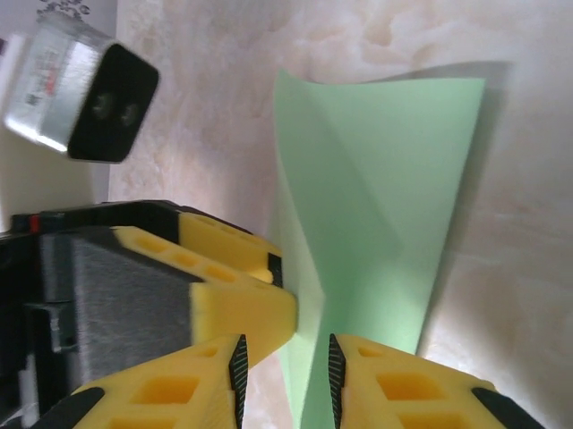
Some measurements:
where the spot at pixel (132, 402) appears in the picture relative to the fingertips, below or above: below
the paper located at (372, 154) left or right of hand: right
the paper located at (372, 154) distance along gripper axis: 6 centimetres
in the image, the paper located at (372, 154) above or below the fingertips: above
